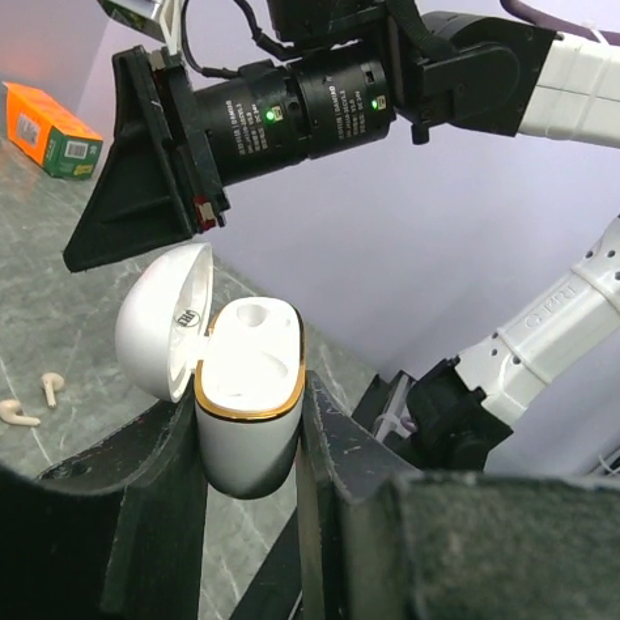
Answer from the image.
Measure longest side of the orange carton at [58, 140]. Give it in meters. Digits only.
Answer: 0.159
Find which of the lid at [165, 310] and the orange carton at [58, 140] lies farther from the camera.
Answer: orange carton
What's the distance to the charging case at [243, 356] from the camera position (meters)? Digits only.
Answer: 0.116
